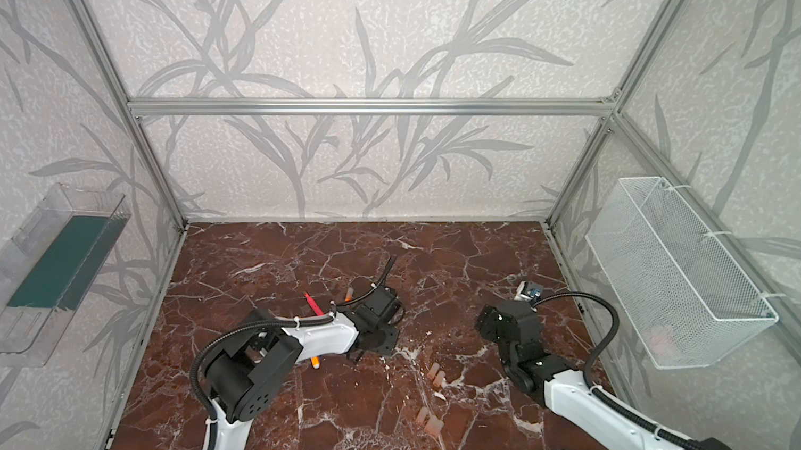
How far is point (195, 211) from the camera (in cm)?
125.0
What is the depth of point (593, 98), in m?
0.972
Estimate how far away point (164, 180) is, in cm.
112.5
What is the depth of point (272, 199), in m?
1.218
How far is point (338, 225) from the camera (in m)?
1.228
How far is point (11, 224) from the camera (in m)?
0.667
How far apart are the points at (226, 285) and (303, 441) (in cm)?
47.0
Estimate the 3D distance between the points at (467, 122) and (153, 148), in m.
0.843
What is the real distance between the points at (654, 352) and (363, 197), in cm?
80.4
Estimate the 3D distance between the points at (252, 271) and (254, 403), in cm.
63.3
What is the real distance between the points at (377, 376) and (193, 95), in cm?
81.3
